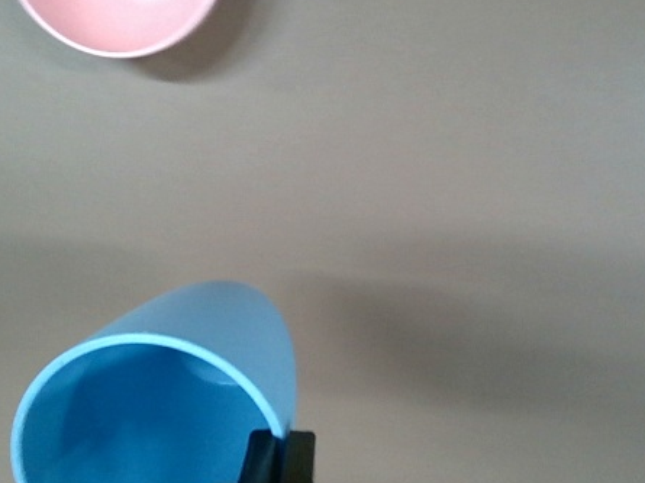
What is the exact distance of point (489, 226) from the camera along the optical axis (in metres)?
0.399

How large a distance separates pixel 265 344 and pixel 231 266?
238 mm

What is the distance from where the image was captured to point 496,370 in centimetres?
42.1

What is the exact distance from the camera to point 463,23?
0.373 meters

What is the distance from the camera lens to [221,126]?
39.4 centimetres

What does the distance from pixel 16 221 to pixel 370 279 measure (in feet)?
0.871

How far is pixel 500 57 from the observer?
37.6 cm

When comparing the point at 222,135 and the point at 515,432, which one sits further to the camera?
the point at 515,432

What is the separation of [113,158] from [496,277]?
28.8 centimetres

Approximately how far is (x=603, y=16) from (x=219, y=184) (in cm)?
28.0

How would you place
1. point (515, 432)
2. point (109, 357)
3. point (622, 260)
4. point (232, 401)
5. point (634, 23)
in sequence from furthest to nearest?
point (515, 432), point (622, 260), point (634, 23), point (232, 401), point (109, 357)

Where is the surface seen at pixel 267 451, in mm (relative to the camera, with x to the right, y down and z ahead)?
(-14, 55, 144)

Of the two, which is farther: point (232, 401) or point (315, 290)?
point (315, 290)

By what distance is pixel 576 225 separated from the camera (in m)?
0.396

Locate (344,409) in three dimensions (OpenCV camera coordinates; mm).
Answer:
(17, 131, 433)

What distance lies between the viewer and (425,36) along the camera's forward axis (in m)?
0.376

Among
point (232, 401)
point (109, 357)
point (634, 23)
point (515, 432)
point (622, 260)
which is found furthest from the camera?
point (515, 432)

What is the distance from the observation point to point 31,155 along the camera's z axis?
40.4 centimetres

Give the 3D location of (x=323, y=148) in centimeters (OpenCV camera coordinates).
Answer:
(0.1, -6.4, 39.3)

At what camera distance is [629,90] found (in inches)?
14.82

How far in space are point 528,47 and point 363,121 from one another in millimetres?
119

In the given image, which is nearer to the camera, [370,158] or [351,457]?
[370,158]

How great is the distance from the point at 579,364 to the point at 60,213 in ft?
1.319
